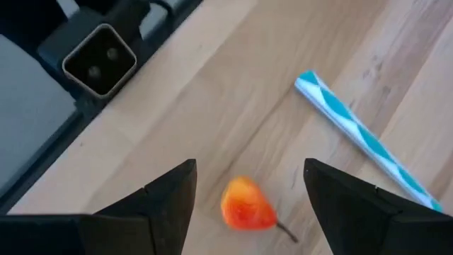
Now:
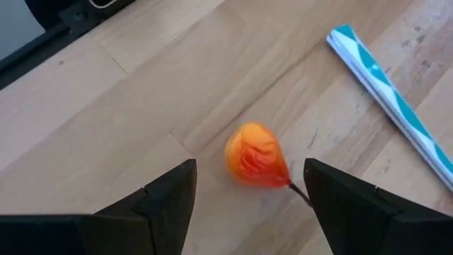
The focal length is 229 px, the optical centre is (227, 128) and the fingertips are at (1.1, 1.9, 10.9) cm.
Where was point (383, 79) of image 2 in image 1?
[346, 115]
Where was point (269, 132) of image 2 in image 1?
[253, 184]
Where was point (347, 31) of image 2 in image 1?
[310, 77]
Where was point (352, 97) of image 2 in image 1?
[324, 133]
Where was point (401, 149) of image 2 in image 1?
[373, 174]
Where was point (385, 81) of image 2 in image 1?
[348, 116]
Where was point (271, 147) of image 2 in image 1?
[257, 198]
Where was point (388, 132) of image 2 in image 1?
[360, 161]
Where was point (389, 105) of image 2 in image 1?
[355, 138]
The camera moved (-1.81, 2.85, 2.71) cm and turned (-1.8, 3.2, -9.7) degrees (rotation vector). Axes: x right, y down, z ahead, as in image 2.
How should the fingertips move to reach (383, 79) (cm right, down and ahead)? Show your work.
Match in image 1: (346, 115)
Lens distortion: small
Corrected for the turn = (346, 115) rotated by (1.8, -3.2, 9.7) degrees = (331, 127)
Parallax in x = 331 - 383 = -52 px
Pixels from centre = 331 - 227 = 104 px
Depth = (focal length * move right - pixels from centre * move ahead) / parallax = (229 * (-1.81) - 104 * 2.71) / (-52) = (-414.49 - 281.84) / (-52) = -696.33 / (-52) = 13.4 cm
Right of the camera = (x - centre x) * depth / focal length = (383 - 227) * 13.4 / 229 = 9.1 cm
Down from the camera = (y - centre y) * depth / focal length = (79 - 128) * 13.4 / 229 = -2.9 cm
From the fingertips = (right, down, depth) - fingertips = (9.1, -2.9, 13.4) - (1.1, 1.9, 10.9) = (8.0, -4.8, 2.5) cm
Between the fingers? no
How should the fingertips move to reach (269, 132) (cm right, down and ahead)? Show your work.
Match in image 1: (253, 184)
Lens distortion: small
Corrected for the turn = (253, 184) rotated by (1.8, -3.2, 9.7) degrees = (231, 179)
Parallax in y = 179 - 132 = 47 px
Pixels from centre = 179 - 128 = 51 px
Depth = (focal length * move down - pixels from centre * move ahead) / parallax = (229 * 2.85 - 51 * 2.71) / 47 = (652.65 - 138.21) / 47 = 514.44 / 47 = 10.9 cm
Right of the camera = (x - centre x) * depth / focal length = (269 - 227) * 10.9 / 229 = 2.0 cm
Down from the camera = (y - centre y) * depth / focal length = (132 - 128) * 10.9 / 229 = 0.2 cm
From the fingertips = (right, down, depth) - fingertips = (2.0, 0.2, 10.9) - (1.1, 1.9, 10.9) = (0.9, -1.7, 0.0) cm
Between the fingers? maybe
